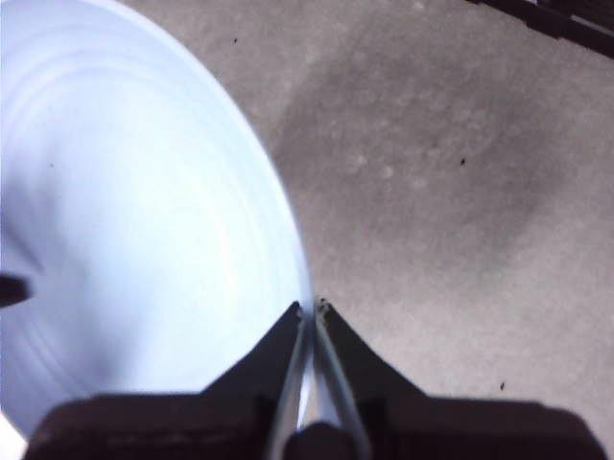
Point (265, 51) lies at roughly 363 mm from the camera.
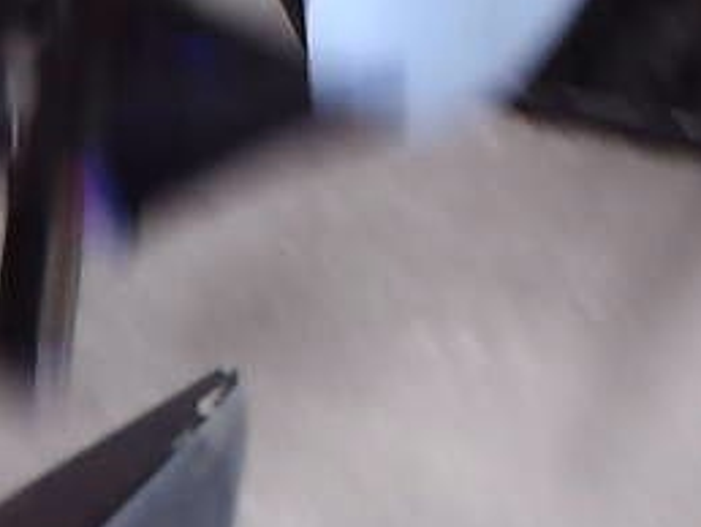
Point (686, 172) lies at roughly 594 mm from the camera.
